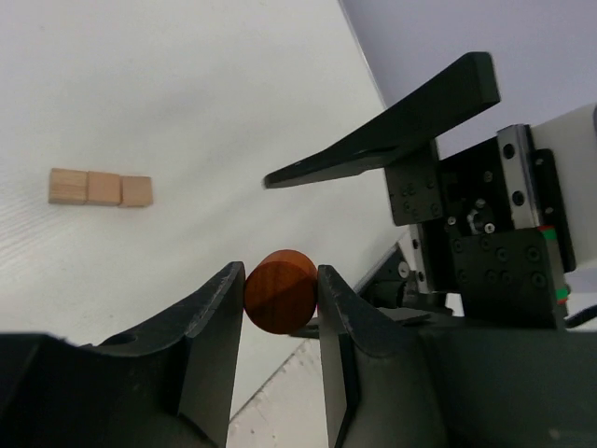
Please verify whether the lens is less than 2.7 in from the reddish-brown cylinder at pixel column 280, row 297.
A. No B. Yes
A
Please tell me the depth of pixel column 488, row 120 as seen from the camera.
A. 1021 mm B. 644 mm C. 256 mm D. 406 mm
B
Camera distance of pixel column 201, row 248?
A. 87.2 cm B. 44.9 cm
B
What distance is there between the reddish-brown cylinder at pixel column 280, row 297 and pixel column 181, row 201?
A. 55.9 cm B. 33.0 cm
B
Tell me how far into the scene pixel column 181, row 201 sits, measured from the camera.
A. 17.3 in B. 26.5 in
A
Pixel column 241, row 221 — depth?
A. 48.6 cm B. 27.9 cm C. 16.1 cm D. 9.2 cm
A
